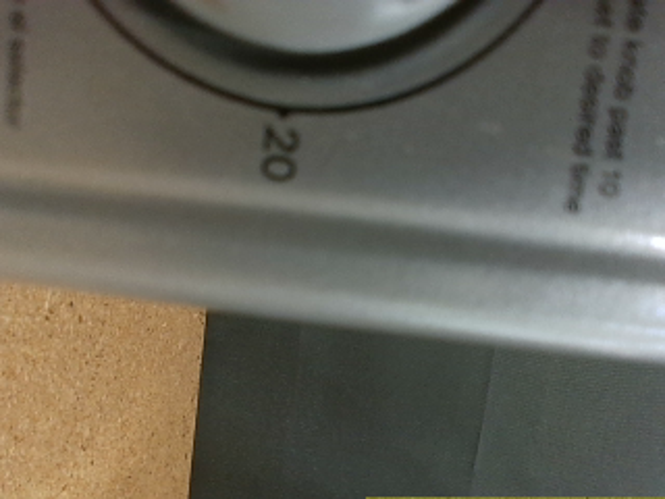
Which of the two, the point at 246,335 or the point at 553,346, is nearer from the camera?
the point at 553,346

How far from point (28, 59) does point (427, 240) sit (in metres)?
0.034

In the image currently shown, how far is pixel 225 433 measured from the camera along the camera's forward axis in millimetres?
449

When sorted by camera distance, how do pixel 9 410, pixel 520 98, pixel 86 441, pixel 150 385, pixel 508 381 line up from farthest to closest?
pixel 508 381
pixel 150 385
pixel 86 441
pixel 9 410
pixel 520 98

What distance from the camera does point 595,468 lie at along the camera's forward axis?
1.350 feet

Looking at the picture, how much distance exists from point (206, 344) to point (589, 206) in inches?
16.27

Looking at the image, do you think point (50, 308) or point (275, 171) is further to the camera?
point (50, 308)

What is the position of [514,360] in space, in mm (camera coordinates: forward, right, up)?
(409, 110, -73)

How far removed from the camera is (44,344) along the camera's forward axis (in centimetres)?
23.8

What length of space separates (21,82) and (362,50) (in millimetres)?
26

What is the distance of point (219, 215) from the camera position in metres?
0.050

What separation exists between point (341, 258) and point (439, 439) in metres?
0.401

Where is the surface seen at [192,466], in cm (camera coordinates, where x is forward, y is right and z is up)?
(45.7, -10.7, -15.7)

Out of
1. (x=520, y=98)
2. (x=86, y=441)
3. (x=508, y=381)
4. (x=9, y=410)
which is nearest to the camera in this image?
(x=520, y=98)

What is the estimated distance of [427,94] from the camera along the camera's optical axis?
0.162 ft

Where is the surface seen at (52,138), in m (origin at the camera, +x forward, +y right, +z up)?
(0.050, -0.023, 0.008)

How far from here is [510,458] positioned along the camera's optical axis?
420 mm

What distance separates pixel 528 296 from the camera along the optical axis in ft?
0.169

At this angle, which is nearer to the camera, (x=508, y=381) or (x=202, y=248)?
(x=202, y=248)

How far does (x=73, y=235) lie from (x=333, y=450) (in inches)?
16.27

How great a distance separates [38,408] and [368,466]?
25.4cm

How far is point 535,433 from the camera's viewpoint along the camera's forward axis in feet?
1.358

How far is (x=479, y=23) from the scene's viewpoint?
4.9cm
